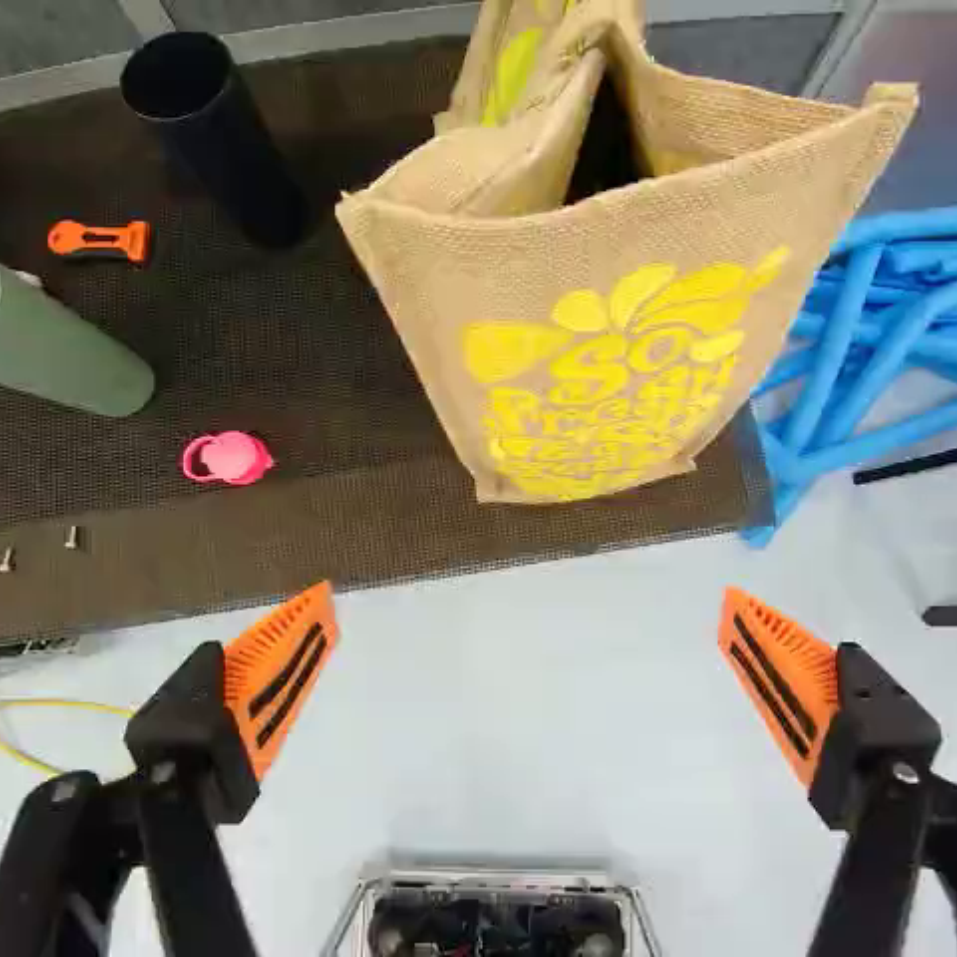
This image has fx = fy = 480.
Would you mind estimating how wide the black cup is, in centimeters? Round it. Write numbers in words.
eight centimetres
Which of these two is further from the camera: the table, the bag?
the table
